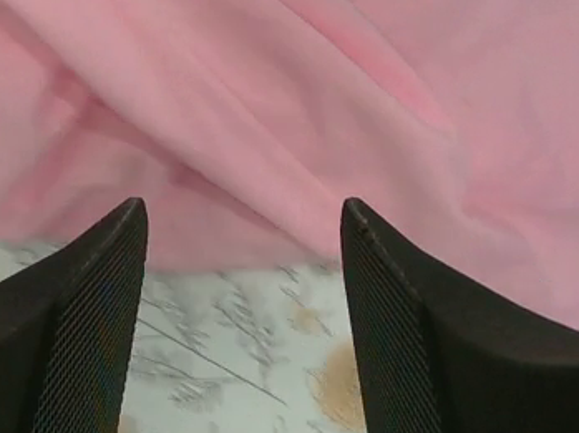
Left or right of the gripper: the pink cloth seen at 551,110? I'd say right.
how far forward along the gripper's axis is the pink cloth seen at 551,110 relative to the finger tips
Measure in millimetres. Looks like 126 mm.
